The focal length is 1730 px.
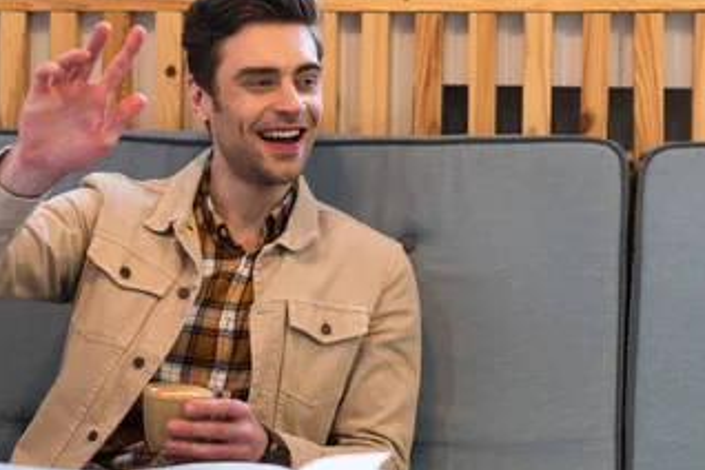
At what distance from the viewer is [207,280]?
6.94 feet

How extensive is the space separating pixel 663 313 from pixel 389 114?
54cm

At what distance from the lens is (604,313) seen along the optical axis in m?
2.12

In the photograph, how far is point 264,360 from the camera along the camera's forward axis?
204 centimetres

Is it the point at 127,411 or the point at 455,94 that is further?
the point at 455,94

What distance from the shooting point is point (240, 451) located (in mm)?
1666

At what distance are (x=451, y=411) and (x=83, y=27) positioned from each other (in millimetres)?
838

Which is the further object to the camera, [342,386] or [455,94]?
[455,94]

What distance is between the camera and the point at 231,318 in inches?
82.0

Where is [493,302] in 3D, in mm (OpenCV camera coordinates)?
(173, 83, 2147)

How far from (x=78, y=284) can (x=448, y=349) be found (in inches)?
18.4

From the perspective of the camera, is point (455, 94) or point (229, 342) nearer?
point (229, 342)

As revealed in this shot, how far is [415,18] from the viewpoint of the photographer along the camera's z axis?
2444mm

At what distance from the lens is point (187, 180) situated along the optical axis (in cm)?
216

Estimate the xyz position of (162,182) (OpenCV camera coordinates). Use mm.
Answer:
(-243, -67, 2206)

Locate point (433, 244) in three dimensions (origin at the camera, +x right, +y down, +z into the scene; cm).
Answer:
(10, 1, 219)

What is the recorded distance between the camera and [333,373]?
206cm

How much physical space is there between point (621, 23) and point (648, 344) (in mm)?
506

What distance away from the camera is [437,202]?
7.20ft

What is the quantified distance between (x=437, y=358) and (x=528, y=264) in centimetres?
16

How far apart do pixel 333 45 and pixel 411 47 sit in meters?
0.11
